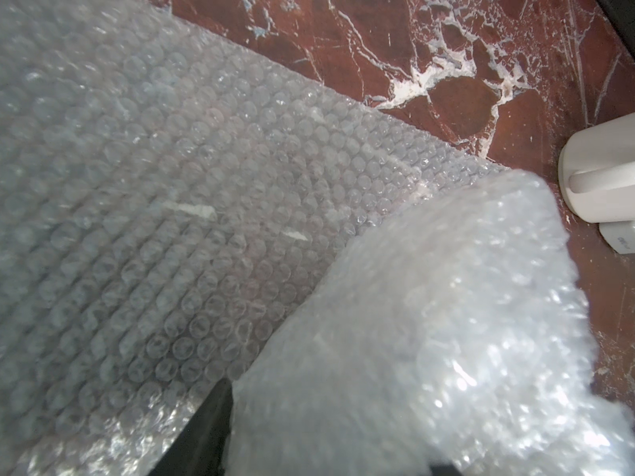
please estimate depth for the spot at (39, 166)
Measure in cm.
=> 9.8
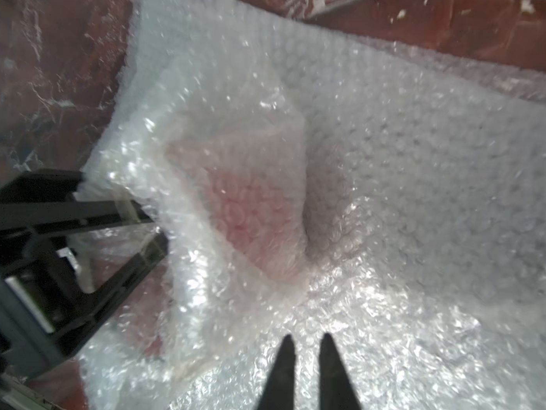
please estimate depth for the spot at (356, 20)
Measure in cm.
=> 16.9
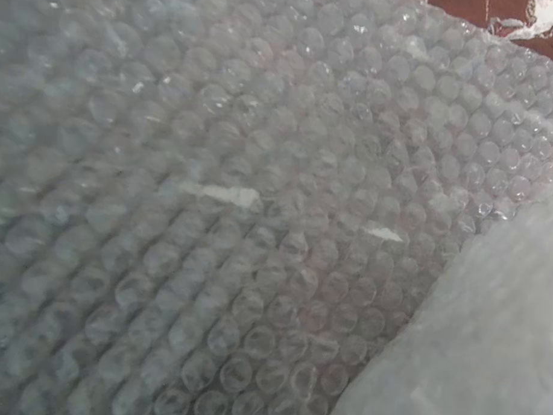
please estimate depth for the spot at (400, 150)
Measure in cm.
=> 14.2
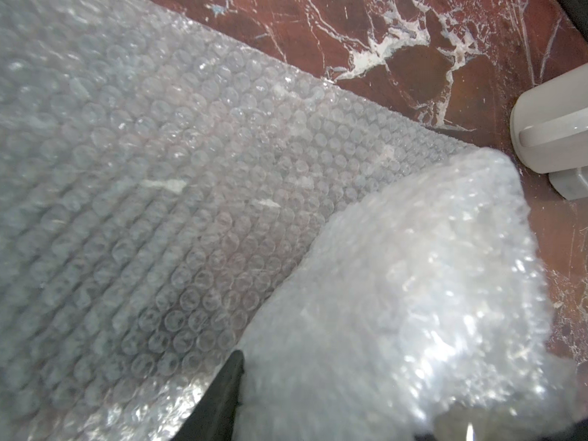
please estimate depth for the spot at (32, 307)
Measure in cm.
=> 10.3
